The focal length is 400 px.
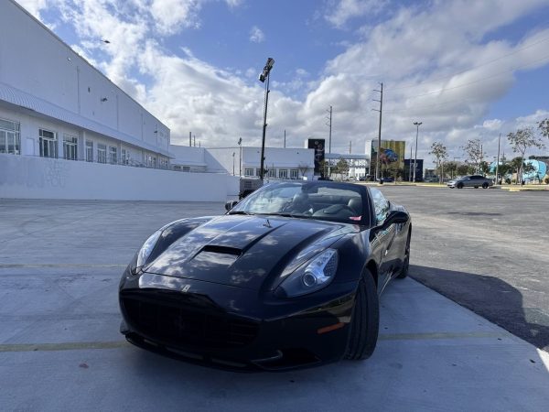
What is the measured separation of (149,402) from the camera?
7.82 feet

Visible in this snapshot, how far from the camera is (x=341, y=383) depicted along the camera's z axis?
8.80ft

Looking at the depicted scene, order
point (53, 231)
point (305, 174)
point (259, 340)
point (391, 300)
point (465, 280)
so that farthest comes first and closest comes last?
point (305, 174) → point (53, 231) → point (465, 280) → point (391, 300) → point (259, 340)

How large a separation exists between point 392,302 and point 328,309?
2.16m

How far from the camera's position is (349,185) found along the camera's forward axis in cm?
460

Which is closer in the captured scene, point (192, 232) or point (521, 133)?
point (192, 232)

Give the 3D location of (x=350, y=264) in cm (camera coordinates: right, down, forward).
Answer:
(54, 41, 282)

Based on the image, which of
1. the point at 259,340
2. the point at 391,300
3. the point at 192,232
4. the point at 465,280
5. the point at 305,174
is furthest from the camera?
the point at 305,174

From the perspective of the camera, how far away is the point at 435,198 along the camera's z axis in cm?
2533

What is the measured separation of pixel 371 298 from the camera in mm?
2990

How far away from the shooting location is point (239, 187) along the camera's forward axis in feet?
82.1

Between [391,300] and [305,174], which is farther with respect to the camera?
[305,174]

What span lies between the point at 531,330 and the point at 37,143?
85.4ft

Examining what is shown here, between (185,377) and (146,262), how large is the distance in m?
0.87

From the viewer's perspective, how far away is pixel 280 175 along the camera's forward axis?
2886 inches

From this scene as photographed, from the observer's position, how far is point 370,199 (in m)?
4.22

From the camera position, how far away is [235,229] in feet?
11.0

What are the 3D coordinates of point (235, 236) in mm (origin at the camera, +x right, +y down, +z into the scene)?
(-309, 243, 3154)

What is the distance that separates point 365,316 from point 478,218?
12.7 meters

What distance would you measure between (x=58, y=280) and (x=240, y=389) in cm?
328

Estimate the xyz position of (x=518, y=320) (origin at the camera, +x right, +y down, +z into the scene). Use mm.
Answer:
(2412, 1136, 3928)

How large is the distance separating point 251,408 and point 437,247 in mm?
6602

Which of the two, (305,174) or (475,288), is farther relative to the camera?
(305,174)
